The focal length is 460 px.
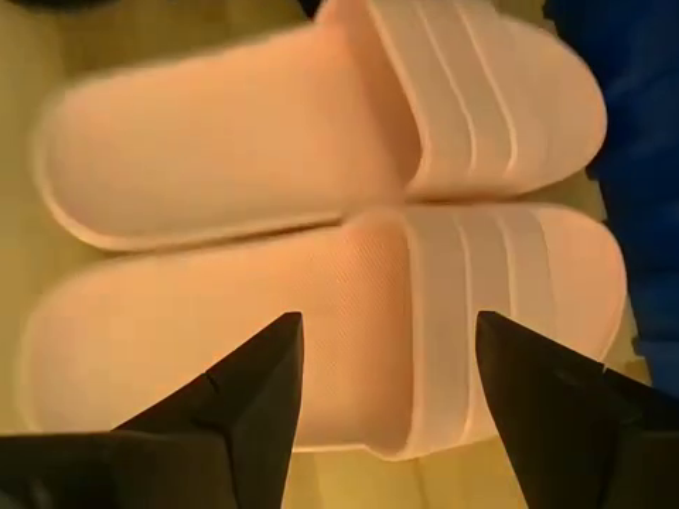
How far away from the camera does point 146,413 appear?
0.063m

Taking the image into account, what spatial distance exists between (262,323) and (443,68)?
0.406 feet

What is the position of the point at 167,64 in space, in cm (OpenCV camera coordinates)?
(-7.4, -8.3, 20.2)

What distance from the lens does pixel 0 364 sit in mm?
183

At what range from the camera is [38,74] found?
0.203m

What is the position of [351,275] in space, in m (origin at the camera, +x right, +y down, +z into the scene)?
(0.005, 0.008, 0.179)

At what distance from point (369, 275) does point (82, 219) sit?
109mm

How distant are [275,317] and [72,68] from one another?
0.143 m

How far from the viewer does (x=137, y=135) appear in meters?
0.193

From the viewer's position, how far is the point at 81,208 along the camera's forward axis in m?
0.177

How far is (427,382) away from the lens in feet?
0.511

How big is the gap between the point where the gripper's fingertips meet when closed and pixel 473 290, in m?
0.068

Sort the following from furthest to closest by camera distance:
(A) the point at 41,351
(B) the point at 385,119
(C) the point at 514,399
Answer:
(B) the point at 385,119
(A) the point at 41,351
(C) the point at 514,399

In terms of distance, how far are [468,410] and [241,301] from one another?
93 mm

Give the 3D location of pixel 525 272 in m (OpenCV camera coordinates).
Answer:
(0.073, 0.007, 0.177)

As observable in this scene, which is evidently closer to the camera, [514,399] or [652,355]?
[514,399]

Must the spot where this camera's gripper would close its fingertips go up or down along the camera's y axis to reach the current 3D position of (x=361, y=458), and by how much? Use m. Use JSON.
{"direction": "down", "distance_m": 0.071}

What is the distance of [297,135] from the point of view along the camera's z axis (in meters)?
0.202

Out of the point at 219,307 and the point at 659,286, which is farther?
the point at 659,286

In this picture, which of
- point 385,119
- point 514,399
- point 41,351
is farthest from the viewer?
point 385,119

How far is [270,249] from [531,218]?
0.356 ft

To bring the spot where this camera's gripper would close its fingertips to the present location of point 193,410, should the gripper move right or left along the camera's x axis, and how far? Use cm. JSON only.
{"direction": "left", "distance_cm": 3.4}

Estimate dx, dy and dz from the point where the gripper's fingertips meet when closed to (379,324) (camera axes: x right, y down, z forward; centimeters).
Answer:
(0.0, 0.8, 6.4)

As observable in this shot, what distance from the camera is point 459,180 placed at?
186mm

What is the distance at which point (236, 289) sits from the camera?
180 millimetres

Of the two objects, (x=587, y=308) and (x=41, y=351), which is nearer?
(x=41, y=351)

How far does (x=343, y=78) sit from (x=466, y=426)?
15.2 centimetres
